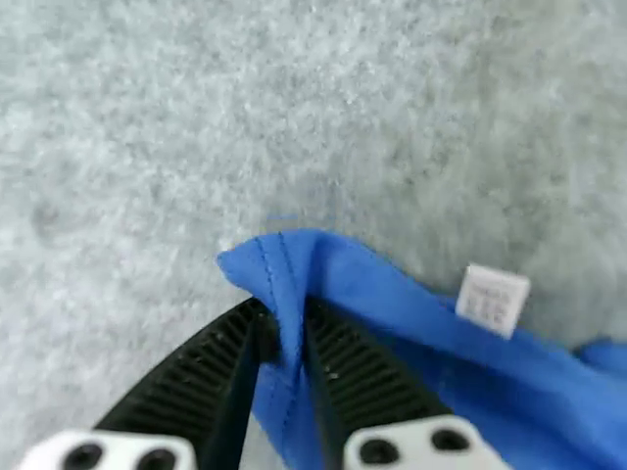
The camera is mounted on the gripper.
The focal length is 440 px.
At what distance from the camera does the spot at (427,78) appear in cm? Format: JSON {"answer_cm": 11.9}
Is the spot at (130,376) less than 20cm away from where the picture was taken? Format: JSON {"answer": true}
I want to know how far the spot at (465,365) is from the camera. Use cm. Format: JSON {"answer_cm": 13.1}
